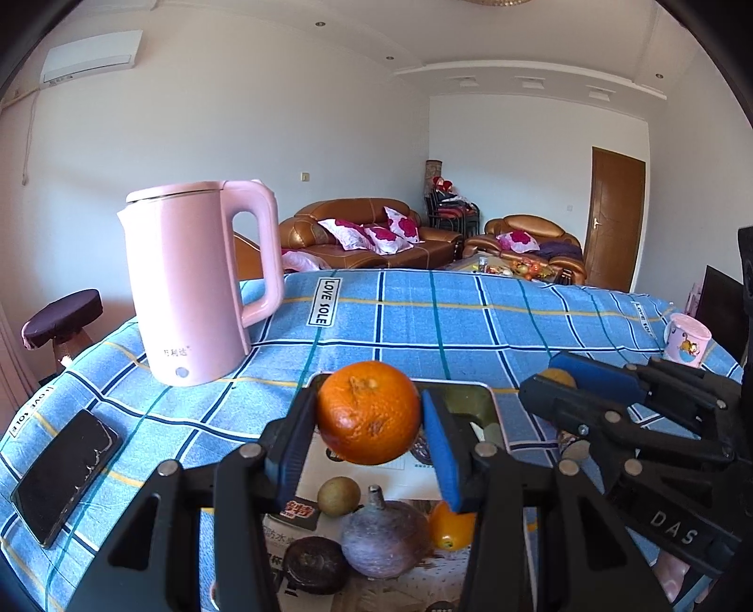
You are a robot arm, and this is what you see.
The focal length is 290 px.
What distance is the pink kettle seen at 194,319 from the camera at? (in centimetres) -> Approximately 26.2 centimetres
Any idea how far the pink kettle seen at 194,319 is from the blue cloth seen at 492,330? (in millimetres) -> Approximately 368 millimetres
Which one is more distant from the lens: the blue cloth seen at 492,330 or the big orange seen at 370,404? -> The blue cloth
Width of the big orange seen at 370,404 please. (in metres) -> Approximately 0.041 metres
